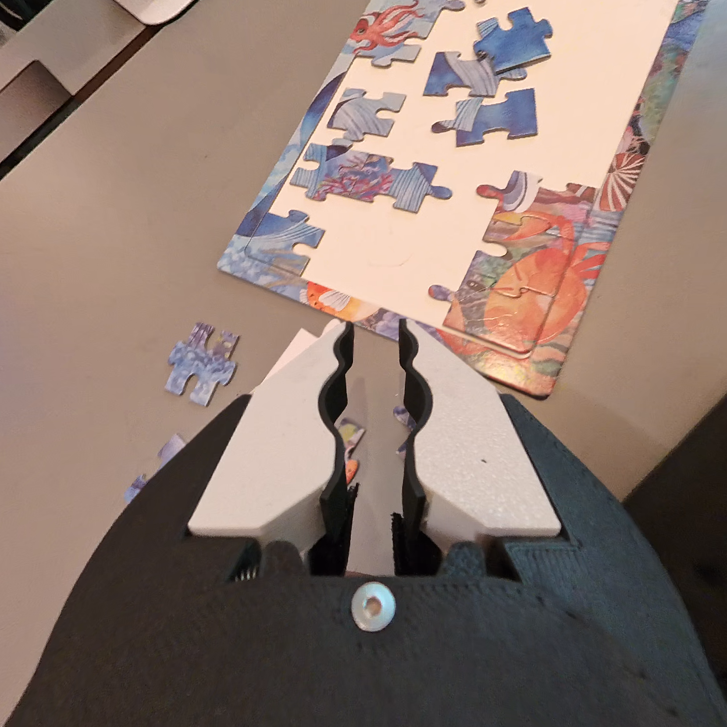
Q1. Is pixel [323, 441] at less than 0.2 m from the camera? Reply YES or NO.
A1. YES

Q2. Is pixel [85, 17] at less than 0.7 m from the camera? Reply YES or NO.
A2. YES

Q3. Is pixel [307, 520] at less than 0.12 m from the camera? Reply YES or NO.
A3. YES

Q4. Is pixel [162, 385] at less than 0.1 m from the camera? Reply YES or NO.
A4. NO

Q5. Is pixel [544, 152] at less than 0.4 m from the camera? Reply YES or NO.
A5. YES

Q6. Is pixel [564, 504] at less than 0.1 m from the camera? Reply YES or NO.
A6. YES

